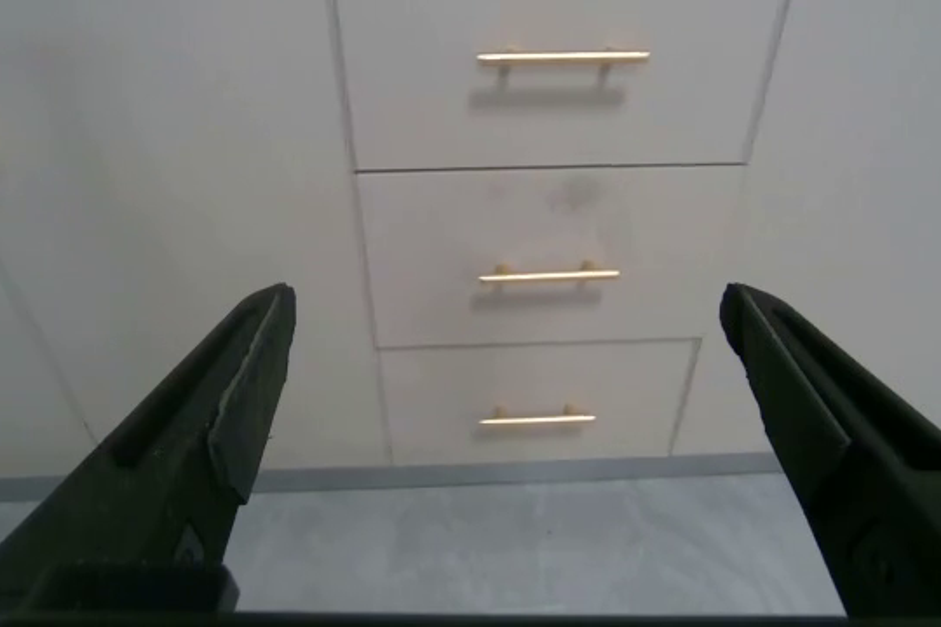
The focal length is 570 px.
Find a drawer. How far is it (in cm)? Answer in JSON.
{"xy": [450, 112], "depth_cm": 57.4}
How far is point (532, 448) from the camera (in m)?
0.885
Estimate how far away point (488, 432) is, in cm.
85.4
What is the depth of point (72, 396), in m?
0.776
